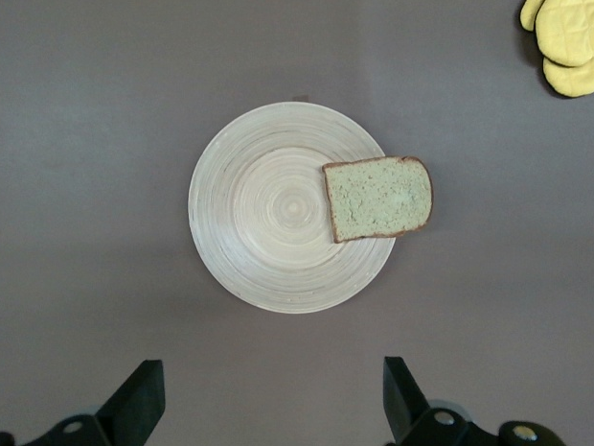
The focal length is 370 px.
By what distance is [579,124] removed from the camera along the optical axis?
0.542 meters

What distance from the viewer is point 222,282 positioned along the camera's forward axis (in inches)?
21.70

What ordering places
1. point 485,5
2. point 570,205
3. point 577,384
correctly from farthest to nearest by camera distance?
point 577,384 → point 570,205 → point 485,5

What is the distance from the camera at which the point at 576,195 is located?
0.556 m

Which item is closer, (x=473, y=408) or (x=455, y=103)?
(x=455, y=103)

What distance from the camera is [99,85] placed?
1.799 feet

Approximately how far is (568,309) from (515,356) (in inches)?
4.34

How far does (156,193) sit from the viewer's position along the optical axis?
1.871 ft

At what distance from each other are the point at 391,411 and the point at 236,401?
0.542m

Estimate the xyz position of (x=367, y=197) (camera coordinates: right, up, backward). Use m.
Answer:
(0.098, 0.036, -0.517)

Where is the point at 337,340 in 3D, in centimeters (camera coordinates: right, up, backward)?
(6.5, -18.8, -59.6)

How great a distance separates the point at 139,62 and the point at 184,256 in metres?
0.295

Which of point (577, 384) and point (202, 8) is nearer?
point (202, 8)

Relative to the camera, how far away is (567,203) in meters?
0.558

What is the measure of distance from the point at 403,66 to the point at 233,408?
23.59 inches

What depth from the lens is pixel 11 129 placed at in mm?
558

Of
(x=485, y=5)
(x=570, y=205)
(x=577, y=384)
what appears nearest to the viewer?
(x=485, y=5)

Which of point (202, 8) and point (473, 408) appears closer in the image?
point (202, 8)

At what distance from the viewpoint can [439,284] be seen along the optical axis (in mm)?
579

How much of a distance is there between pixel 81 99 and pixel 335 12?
0.394 metres

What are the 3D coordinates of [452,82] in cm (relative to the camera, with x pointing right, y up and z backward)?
(22.8, 20.6, -53.9)

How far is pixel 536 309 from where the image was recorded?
58.0 cm

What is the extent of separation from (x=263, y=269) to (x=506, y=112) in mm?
429
